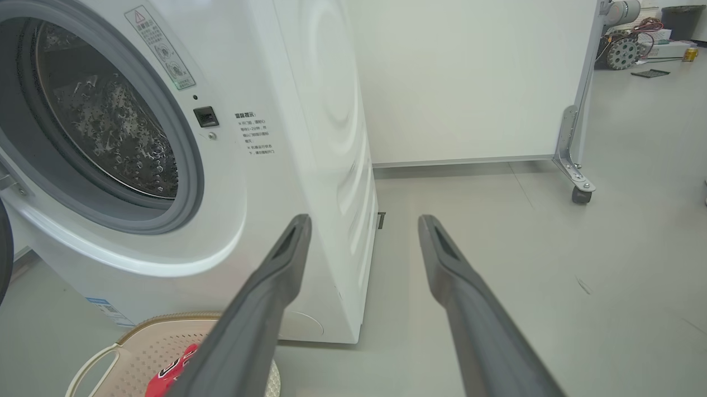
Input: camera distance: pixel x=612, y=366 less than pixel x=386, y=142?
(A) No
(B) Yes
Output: (B) Yes
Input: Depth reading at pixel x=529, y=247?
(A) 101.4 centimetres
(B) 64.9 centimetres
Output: (B) 64.9 centimetres
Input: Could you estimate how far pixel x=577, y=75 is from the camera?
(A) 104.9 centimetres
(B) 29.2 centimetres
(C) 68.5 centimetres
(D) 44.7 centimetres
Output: (C) 68.5 centimetres
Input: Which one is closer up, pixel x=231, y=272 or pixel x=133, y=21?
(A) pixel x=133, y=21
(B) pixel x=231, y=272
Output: (A) pixel x=133, y=21
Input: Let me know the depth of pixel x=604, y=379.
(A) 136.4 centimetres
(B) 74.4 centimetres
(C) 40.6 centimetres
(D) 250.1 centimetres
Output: (C) 40.6 centimetres
